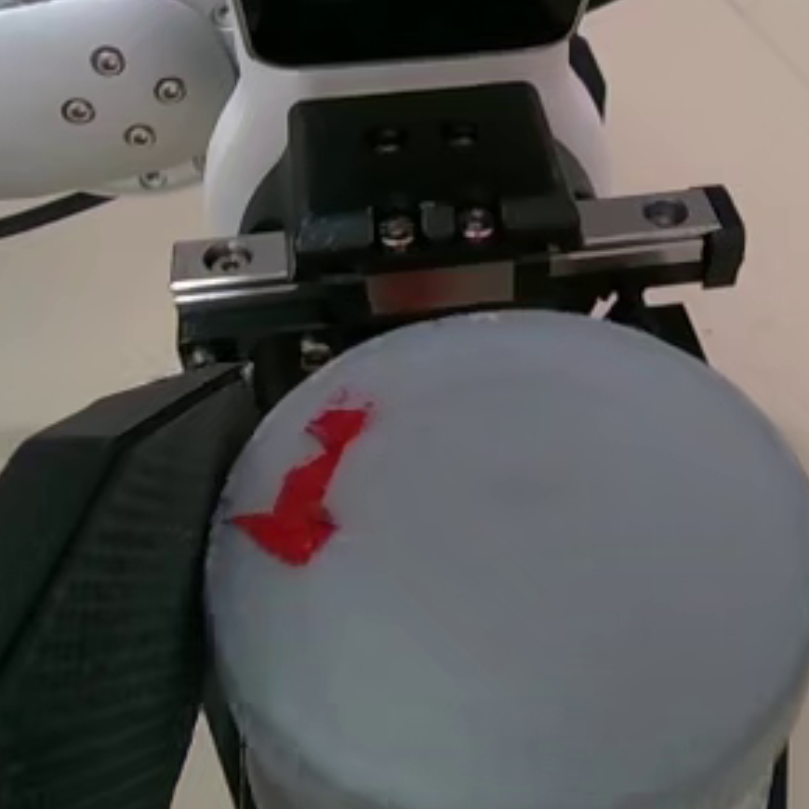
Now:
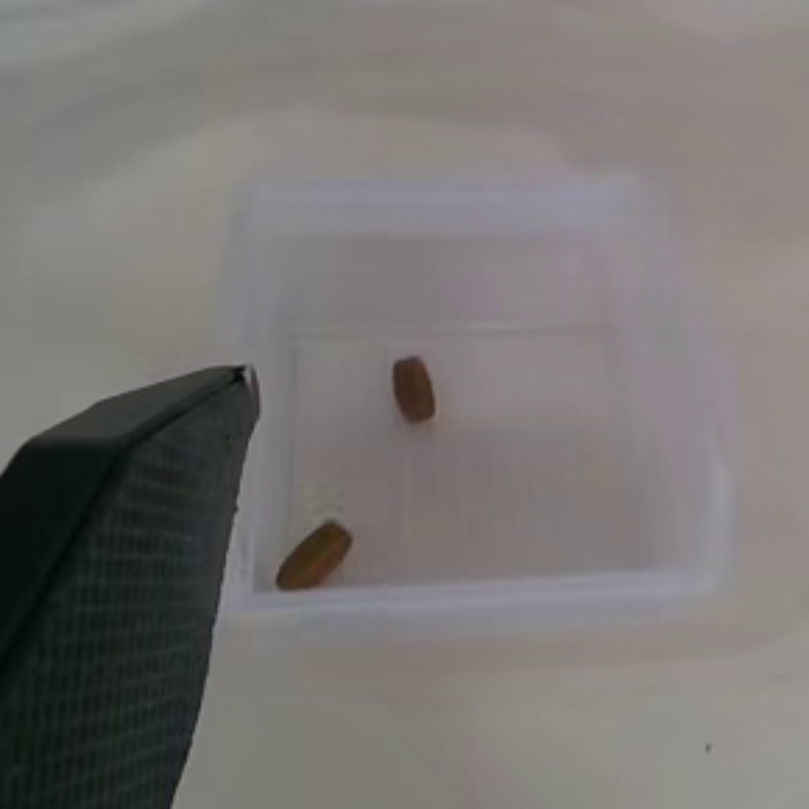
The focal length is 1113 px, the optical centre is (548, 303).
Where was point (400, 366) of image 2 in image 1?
out of view
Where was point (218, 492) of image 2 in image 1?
on the gripper
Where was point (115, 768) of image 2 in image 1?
on the gripper
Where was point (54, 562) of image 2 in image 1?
on the gripper
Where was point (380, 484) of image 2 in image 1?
out of view
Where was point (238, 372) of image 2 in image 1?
on the gripper
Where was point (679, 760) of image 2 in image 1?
out of view
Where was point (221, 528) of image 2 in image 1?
on the gripper
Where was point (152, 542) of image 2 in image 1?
on the gripper
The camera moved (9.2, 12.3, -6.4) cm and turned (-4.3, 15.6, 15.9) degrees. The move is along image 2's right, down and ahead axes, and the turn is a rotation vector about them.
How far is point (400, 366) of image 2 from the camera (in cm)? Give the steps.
In image 1: out of view, so can't triangulate
Depth by eye ≈ 28.6 cm
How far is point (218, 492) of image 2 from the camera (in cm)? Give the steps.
In image 1: it moves with the camera, so can't triangulate
Depth by eye ≈ 9.3 cm
